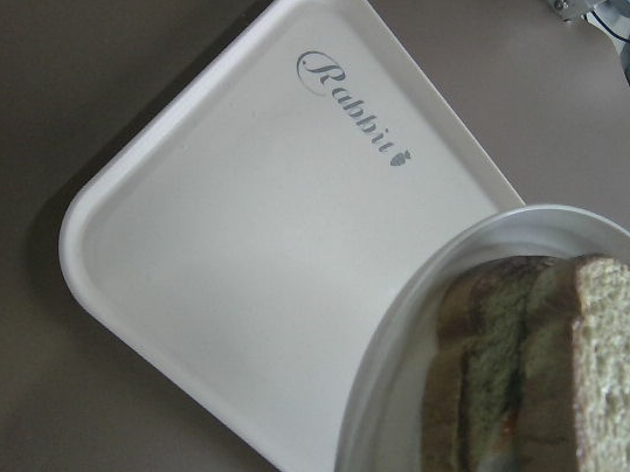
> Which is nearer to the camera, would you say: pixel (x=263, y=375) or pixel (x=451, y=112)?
Pixel (x=263, y=375).
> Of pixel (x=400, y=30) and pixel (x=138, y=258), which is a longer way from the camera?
Pixel (x=400, y=30).
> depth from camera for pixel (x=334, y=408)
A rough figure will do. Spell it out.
Eleven inches.
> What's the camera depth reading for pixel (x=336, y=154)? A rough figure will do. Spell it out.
Twelve inches.
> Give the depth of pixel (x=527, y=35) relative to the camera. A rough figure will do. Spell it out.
Sixteen inches.
